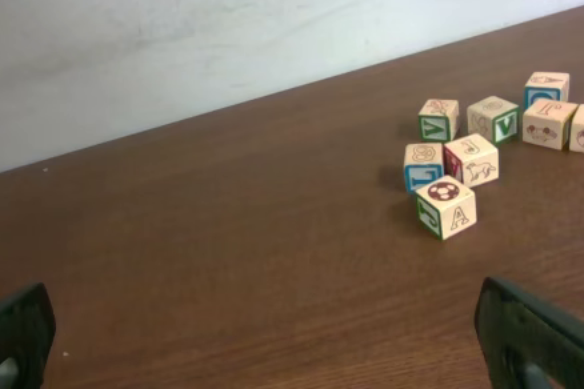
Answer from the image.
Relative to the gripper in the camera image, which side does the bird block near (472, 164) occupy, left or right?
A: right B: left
A
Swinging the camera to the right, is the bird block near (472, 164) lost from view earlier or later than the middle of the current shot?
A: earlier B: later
B
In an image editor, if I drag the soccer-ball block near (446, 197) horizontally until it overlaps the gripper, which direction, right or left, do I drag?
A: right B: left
B
